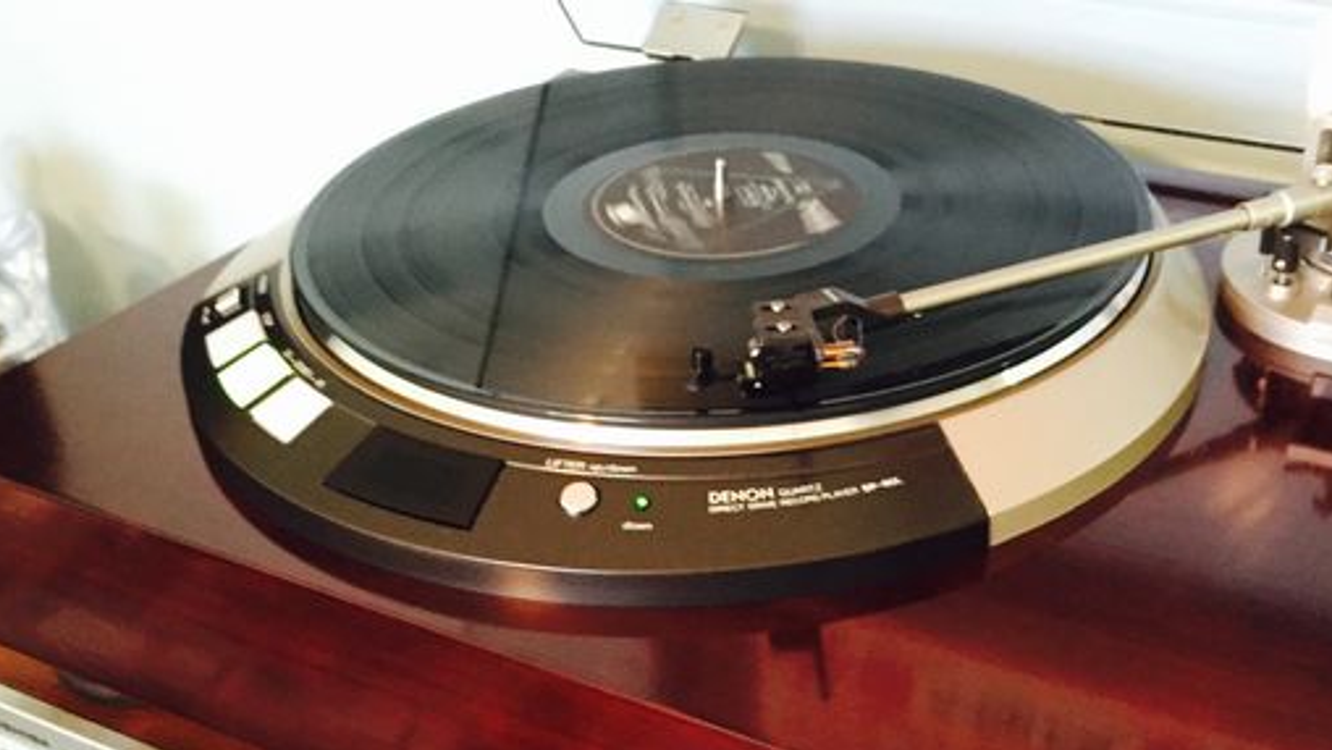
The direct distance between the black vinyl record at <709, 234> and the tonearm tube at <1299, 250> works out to 197mm.
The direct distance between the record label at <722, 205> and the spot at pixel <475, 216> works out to 85mm.
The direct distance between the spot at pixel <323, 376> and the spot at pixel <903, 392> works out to 187mm.
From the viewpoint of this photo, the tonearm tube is 824mm away.
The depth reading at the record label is 846mm.
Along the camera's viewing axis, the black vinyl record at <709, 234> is 830mm out.
